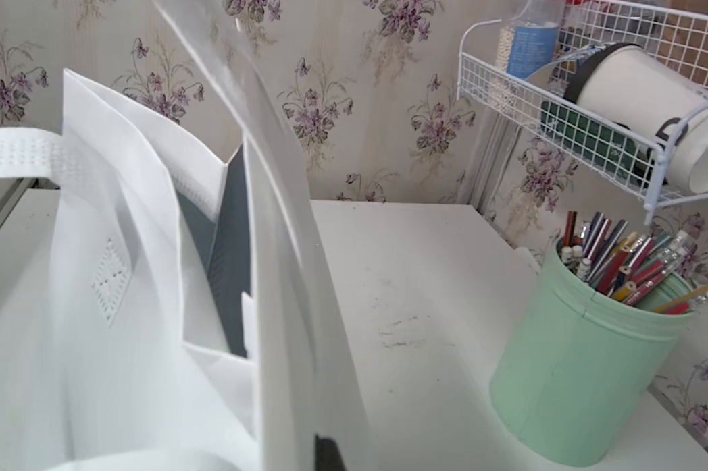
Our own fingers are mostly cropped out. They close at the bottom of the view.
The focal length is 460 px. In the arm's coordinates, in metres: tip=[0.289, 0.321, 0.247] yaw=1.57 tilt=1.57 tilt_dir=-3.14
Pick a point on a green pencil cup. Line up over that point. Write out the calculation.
Green pencil cup: pixel (586, 353)
Spot straight below the gripper: below the image
Offset right in the image ≈ 0.240 m
Offset up in the image ≈ 0.203 m
Image right, in the arm's axes = (cos(yaw), sin(yaw)) = (cos(1.57), sin(1.57)) = (0.001, 1.000)
Image up, in the arm's axes = (-sin(yaw), cos(yaw)) = (-1.000, 0.001)
Move = offset right × image right + offset up × image up = 0.240 × (0.001, 1.000) + 0.203 × (-1.000, 0.001) = (-0.203, 0.240) m
Target = tip + move = (0.289, 0.321) + (-0.203, 0.240) = (0.086, 0.561) m
Length of the move = √((-0.203)² + 0.240²) = 0.314 m
Lined up before the move (within 0.02 m)? 0.314 ≥ 0.02, so no
